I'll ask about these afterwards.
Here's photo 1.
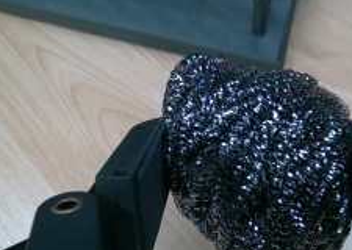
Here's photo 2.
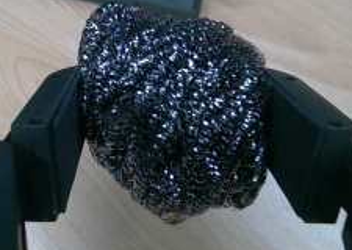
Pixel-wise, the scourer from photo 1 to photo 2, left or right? left
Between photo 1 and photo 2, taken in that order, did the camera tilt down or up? down
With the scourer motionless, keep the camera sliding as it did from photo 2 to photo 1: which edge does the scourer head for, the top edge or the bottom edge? the bottom edge
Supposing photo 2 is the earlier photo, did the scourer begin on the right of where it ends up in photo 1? no
